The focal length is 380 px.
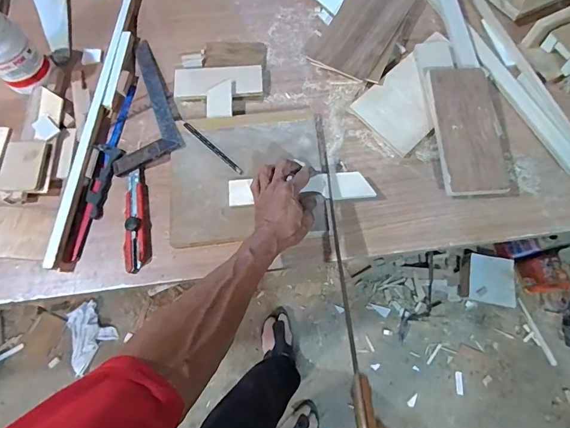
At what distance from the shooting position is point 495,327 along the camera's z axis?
1218mm

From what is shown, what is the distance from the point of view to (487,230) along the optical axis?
1.854 ft

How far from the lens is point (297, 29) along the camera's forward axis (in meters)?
0.691

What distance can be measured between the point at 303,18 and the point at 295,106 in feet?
0.629

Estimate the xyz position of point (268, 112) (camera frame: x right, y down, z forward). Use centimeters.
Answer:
(-2.6, -17.2, 63.7)

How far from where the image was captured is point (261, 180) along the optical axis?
1.815 feet

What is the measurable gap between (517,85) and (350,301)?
2.682 ft

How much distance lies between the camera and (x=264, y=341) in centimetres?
121.3

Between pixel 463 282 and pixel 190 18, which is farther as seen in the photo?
pixel 463 282

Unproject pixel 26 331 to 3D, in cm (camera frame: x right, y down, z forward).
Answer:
(-80.5, 36.3, 126.7)

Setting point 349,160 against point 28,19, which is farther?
point 28,19

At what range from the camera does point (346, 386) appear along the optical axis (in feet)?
3.893

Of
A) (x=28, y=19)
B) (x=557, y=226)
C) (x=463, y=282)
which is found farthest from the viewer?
(x=463, y=282)

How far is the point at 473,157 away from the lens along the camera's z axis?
558 millimetres

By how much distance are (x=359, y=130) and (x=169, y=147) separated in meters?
0.308

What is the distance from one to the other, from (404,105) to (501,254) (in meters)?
0.859

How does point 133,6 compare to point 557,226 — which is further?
point 133,6

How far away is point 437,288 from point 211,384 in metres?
0.763

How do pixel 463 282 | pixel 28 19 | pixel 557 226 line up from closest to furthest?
pixel 557 226 → pixel 28 19 → pixel 463 282

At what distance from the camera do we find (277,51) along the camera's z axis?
682mm

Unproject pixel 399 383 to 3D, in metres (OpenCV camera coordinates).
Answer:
(0.352, 0.515, 1.180)

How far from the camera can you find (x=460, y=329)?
1.217 meters

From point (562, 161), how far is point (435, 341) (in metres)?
0.800
